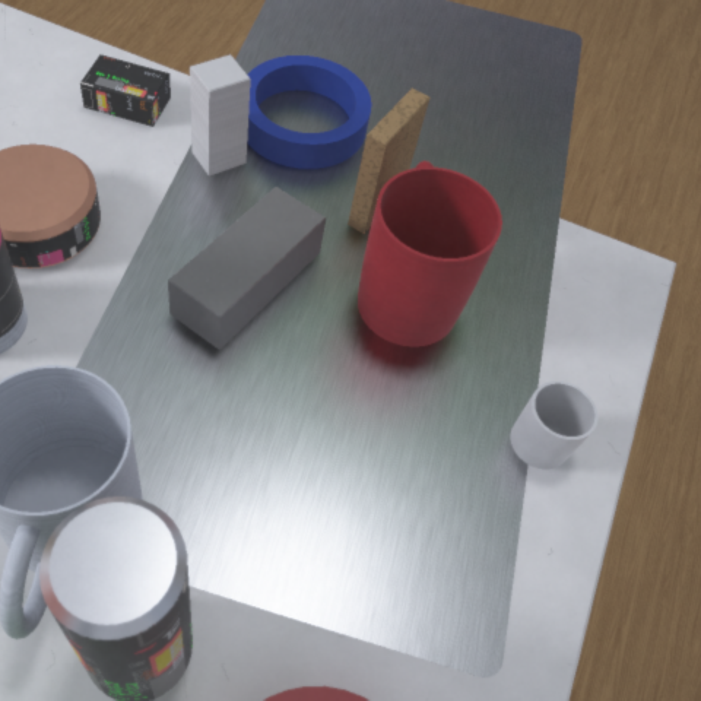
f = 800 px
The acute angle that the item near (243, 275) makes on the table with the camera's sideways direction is 55°.
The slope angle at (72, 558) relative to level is 0°.
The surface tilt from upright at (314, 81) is 0°.
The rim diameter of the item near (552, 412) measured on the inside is 3.4 cm.
